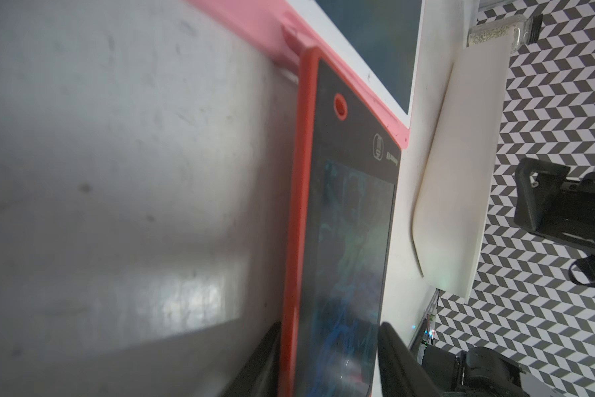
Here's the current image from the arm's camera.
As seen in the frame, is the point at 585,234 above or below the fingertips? In the frame, the point at 585,234 is above the fingertips.
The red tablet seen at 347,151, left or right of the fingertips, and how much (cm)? My estimate is 1.2 cm to the right.
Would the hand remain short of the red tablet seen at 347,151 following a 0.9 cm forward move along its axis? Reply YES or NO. YES.
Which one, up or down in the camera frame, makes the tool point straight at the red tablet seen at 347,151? Move the hand up.
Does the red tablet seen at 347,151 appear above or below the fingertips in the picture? The red tablet seen at 347,151 appears above the fingertips in the picture.
